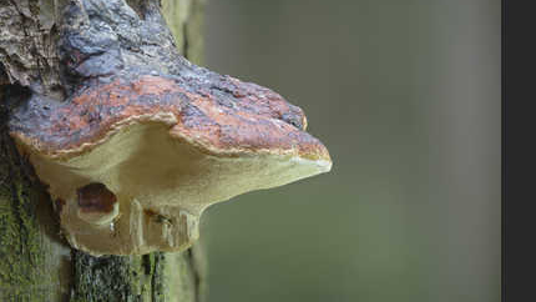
Q: how wide the shelf fungus cap is? In centimeters, please.
A: 14 cm.
